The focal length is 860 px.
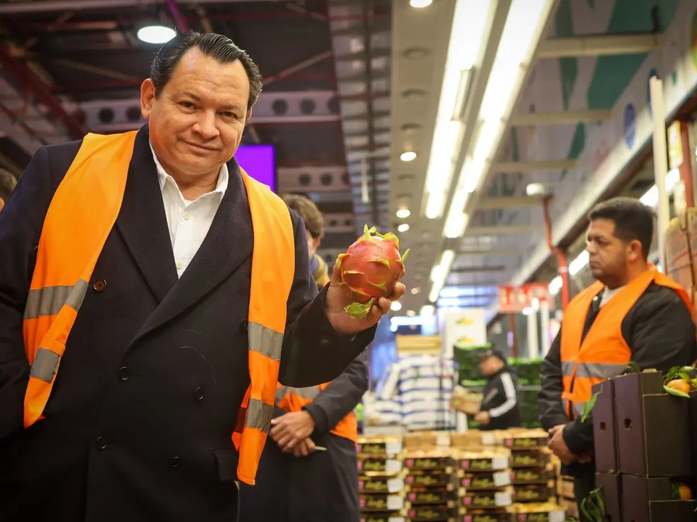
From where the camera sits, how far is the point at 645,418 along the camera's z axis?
2966 mm

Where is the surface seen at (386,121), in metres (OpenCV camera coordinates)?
(0.51, -1.86, 11.39)

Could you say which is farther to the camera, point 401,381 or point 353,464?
point 401,381

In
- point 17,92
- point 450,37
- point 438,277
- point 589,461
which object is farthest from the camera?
point 438,277

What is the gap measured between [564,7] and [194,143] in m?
8.65

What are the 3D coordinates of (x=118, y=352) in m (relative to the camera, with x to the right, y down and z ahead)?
(-0.50, 0.20, 1.88)

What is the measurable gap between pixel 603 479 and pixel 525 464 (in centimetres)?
402

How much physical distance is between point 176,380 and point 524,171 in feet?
38.1

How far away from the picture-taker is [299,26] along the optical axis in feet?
34.1

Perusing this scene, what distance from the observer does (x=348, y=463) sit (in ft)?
12.3

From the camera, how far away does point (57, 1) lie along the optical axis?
8.20 metres

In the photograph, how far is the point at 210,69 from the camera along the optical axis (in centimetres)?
204

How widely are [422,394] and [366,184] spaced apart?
3.67 metres

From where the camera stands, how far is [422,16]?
707cm

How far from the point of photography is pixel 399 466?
23.6ft

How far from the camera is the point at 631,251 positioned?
4.28 m

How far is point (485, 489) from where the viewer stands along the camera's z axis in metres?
7.26

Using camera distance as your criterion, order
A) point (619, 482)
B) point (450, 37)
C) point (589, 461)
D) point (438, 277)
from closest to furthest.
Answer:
point (619, 482), point (589, 461), point (450, 37), point (438, 277)

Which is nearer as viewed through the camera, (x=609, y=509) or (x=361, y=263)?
(x=361, y=263)

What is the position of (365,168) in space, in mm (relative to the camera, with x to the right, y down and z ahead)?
(259, -1378, 12755)

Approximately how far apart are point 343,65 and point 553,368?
5.81 metres

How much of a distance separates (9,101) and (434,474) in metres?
6.46

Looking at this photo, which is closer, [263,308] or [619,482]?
[263,308]
